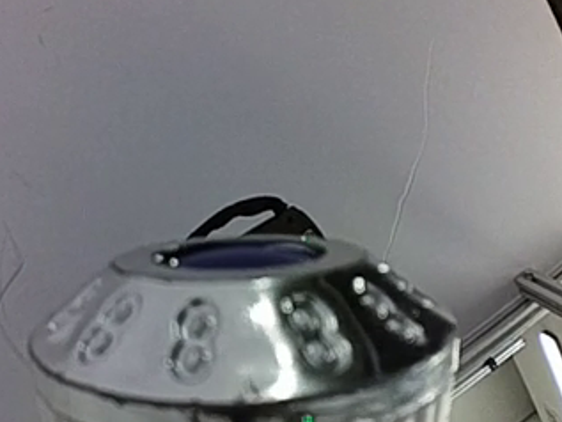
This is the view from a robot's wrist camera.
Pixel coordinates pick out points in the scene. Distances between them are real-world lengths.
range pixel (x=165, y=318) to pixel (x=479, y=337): 79.6 cm
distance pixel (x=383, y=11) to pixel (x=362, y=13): 2.7 cm
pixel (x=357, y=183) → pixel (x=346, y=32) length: 17.9 cm
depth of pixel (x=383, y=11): 68.5 cm
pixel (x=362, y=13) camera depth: 68.0 cm
